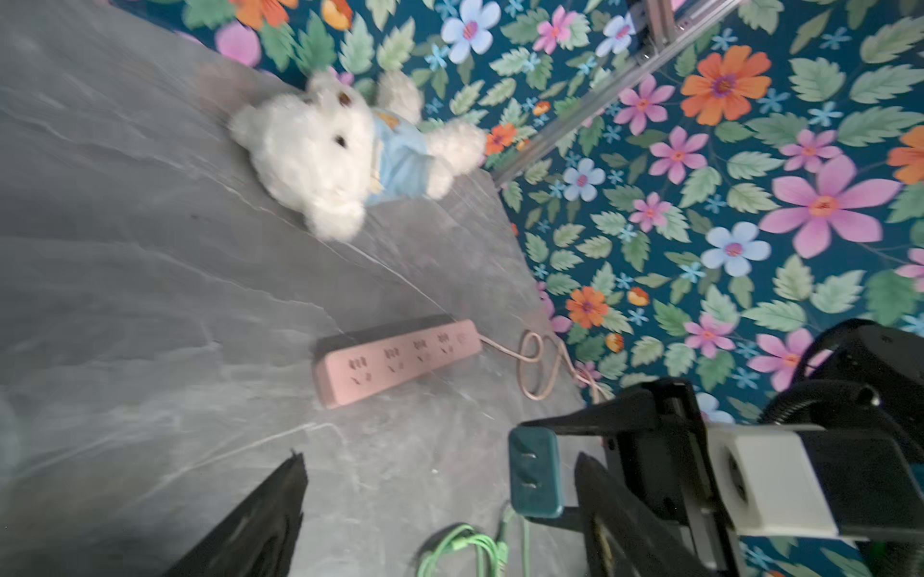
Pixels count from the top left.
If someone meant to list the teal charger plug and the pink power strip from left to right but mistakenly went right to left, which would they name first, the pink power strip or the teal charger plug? The teal charger plug.
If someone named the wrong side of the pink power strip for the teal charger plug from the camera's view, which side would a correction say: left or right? Right.
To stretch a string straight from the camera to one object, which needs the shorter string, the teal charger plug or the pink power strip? The teal charger plug.
